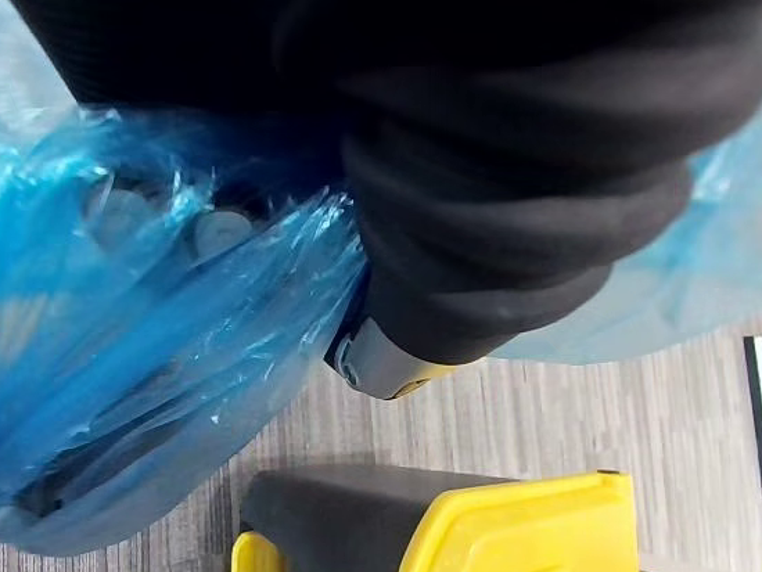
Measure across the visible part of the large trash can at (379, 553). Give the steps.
Physical size: about 50.1 cm
Opposite edges: (233, 553), (638, 553)
Apparent size = 638 - 233 = 405 px
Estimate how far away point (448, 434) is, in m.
0.934
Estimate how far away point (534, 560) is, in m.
0.351
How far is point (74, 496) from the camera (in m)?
0.101
